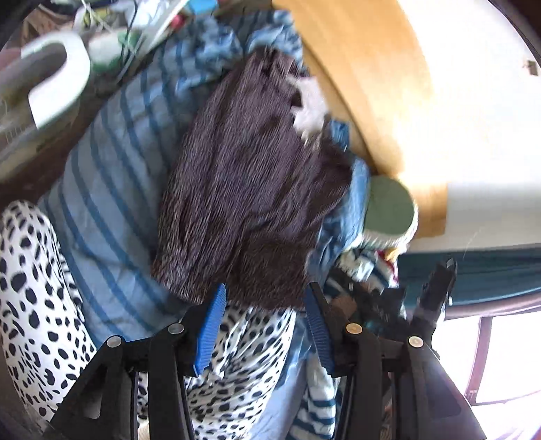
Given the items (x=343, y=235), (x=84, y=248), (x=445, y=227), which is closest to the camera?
(x=84, y=248)

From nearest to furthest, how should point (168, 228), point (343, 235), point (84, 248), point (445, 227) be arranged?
1. point (84, 248)
2. point (168, 228)
3. point (343, 235)
4. point (445, 227)

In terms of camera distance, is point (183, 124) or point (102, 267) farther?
point (183, 124)

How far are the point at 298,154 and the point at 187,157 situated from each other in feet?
1.066

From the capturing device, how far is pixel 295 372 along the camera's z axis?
1.800ft

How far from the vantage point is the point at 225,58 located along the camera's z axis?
351mm

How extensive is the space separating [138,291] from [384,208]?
0.888 metres

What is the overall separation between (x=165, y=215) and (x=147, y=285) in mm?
114

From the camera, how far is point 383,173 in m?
0.945

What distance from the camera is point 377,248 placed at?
0.790 meters

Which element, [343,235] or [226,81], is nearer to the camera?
[226,81]

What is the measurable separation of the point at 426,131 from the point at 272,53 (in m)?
0.661

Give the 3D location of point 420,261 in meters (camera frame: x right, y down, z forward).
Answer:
(1.055, 0.275, 1.218)

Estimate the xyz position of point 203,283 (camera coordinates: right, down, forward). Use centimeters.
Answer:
(-11.2, 10.7, 34.0)

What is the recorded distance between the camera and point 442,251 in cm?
113.5

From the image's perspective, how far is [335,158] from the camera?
0.669 meters

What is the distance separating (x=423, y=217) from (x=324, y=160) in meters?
0.936

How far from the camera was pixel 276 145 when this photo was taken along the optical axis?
0.477 metres

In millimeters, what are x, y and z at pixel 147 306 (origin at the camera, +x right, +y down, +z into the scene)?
(-192, 133, 277)

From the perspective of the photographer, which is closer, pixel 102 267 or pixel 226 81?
pixel 102 267

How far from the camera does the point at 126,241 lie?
0.848 feet

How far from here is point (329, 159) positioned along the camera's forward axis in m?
0.666

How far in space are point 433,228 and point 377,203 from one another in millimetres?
745
